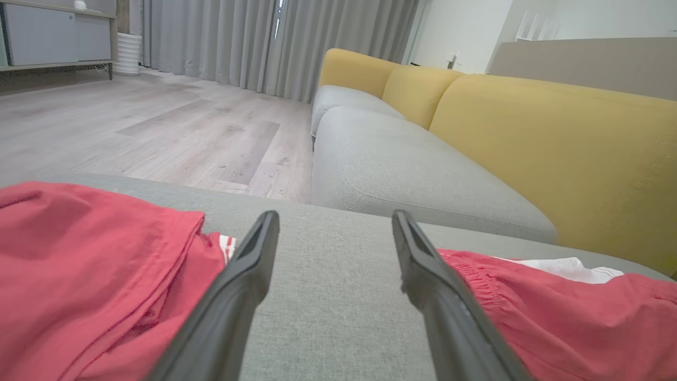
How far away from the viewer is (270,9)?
10.031 feet

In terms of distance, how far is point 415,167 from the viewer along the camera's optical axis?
2.354 feet

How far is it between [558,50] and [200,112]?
6.874ft

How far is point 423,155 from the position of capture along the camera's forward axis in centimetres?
81.8

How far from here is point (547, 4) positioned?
1.574 m

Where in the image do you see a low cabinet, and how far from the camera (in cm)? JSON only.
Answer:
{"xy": [35, 38], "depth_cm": 150.7}

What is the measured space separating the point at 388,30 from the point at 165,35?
243.9 centimetres

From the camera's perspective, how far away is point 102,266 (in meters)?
0.166

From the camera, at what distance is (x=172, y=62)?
3.146 m

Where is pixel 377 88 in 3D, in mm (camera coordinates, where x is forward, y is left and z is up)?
(2626, -356, 930)

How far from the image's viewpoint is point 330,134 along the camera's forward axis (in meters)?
1.038

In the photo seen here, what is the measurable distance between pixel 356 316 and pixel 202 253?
0.418 ft

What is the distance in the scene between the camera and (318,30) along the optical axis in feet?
10.426

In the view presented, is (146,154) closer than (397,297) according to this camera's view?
No

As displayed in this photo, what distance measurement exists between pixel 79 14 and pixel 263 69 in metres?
1.741

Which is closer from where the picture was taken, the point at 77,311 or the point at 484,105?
the point at 77,311

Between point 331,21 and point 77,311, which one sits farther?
point 331,21

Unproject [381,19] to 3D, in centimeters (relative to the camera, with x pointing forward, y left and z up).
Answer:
(318.7, -47.3, 189.2)
